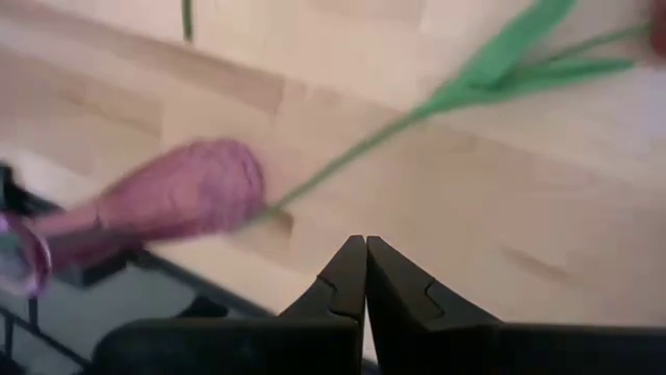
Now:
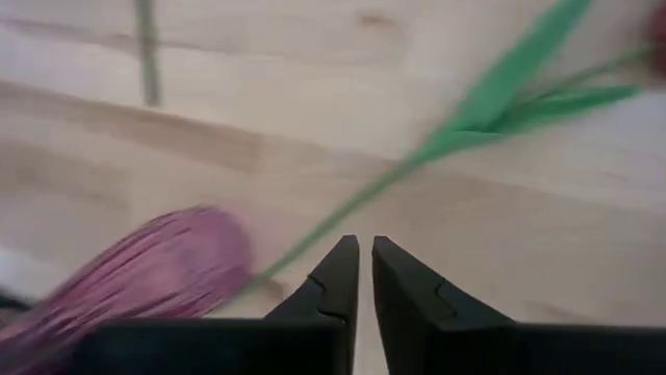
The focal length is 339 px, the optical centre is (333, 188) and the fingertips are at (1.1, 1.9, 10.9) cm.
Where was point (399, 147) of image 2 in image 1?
[408, 99]
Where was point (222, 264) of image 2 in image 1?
[237, 191]
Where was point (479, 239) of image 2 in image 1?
[471, 190]
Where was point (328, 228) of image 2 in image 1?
[336, 168]
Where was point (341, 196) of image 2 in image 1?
[351, 139]
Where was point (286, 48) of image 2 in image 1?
out of view
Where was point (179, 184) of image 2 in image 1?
[206, 116]
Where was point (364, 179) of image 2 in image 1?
[373, 126]
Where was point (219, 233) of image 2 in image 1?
[238, 164]
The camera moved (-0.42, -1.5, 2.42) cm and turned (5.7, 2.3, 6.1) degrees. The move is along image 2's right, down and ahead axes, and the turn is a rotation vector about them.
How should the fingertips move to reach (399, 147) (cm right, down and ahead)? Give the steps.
Match in image 1: (408, 99)
Lens distortion: small
Corrected for the turn = (408, 99) rotated by (-5.7, -2.3, -6.1) degrees = (385, 128)
Shift in y = 128 - 147 = -19 px
Pixels from centre = 128 - 188 = -60 px
Depth = (focal length · move down - pixels from centre · move ahead) / shift = (339 · (-1.5) - (-60) · 2.42) / (-19) = (-508.5 - (-145.2)) / (-19) = -363.3 / (-19) = 19.1 cm
Right of the camera = (x - centre x) · depth / focal length = (399 - 333) · 19.1 / 339 = 3.7 cm
Down from the camera = (y - centre y) · depth / focal length = (147 - 188) · 19.1 / 339 = -2.3 cm
Offset = (right, down, depth) - fingertips = (3.7, -2.3, 19.1) - (1.1, 1.9, 10.9) = (2.6, -4.2, 8.2) cm
Between the fingers? no
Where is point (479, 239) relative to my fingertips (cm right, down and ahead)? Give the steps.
Match in image 1: (471, 190)
Lens distortion: small
Corrected for the turn = (471, 190) rotated by (-5.7, -2.3, -6.1) degrees = (457, 210)
Shift in y = 210 - 239 = -29 px
Pixels from centre = 210 - 188 = 22 px
Depth = (focal length · move down - pixels from centre · move ahead) / shift = (339 · (-1.5) - 22 · 2.42) / (-29) = (-508.5 - 53.24) / (-29) = -561.74 / (-29) = 19.4 cm
Right of the camera = (x - centre x) · depth / focal length = (479 - 333) · 19.4 / 339 = 8.4 cm
Down from the camera = (y - centre y) · depth / focal length = (239 - 188) · 19.4 / 339 = 2.9 cm
Offset = (right, down, depth) - fingertips = (8.4, 2.9, 19.4) - (1.1, 1.9, 10.9) = (7.3, 1.0, 8.5) cm
Between the fingers? no
